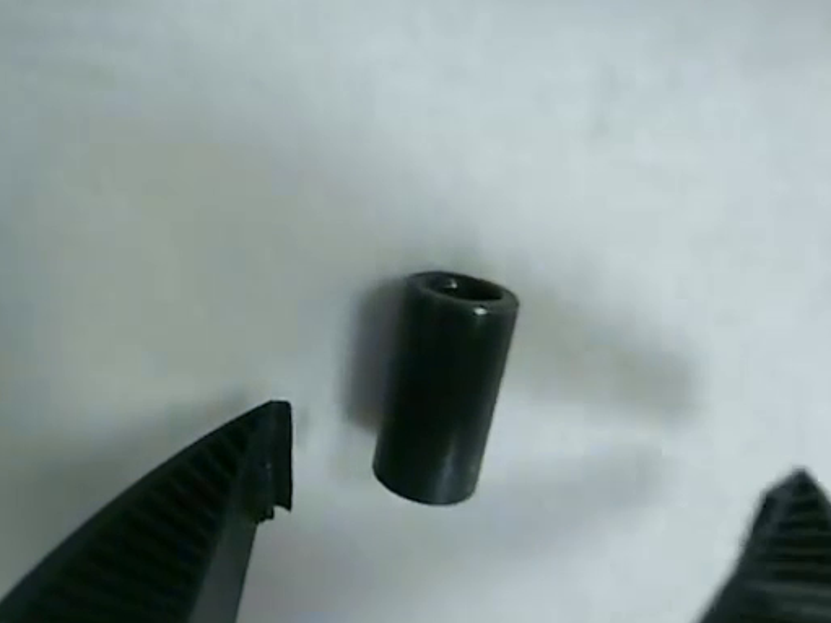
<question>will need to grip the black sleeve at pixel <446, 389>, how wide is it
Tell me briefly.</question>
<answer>About 1.6 centimeters, judging by the image.</answer>
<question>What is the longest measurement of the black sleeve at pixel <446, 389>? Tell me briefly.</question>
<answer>Approximately 3.6 centimeters.</answer>
